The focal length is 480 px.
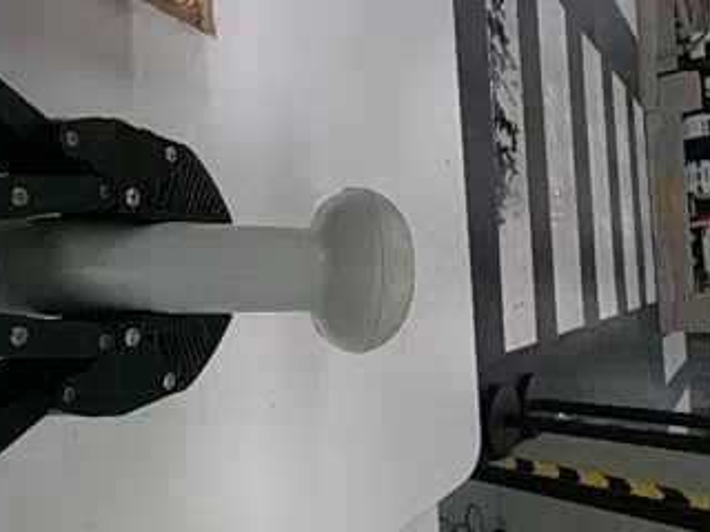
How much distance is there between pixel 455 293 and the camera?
476mm

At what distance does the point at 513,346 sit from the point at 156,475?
228.9 centimetres

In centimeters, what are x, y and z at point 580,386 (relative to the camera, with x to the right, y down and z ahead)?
(149.1, 80.1, 310.4)

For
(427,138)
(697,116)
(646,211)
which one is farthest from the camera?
(697,116)

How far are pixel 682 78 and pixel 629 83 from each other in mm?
1074

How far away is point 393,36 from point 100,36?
261 millimetres

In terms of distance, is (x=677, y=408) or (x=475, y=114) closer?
(x=475, y=114)

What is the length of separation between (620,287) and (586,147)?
1.331m

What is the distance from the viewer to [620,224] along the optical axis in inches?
164.19

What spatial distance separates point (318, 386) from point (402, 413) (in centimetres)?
10.4

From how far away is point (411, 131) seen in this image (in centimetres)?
43.9

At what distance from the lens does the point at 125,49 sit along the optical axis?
9.84 inches

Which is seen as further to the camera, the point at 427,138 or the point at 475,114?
the point at 475,114

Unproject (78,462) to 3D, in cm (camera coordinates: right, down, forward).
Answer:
(-12.5, 8.9, 22.4)

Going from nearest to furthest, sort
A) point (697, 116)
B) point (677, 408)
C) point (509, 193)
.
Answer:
1. point (509, 193)
2. point (677, 408)
3. point (697, 116)

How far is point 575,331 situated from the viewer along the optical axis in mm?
3087

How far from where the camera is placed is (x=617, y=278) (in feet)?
13.183

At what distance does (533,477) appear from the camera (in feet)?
4.182

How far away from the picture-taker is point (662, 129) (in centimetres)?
584.1

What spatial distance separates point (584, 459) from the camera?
6.810ft

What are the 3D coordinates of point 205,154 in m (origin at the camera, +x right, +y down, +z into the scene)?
(-0.085, -0.064, 0.281)

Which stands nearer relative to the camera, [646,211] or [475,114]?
[475,114]

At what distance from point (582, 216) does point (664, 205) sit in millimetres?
3311
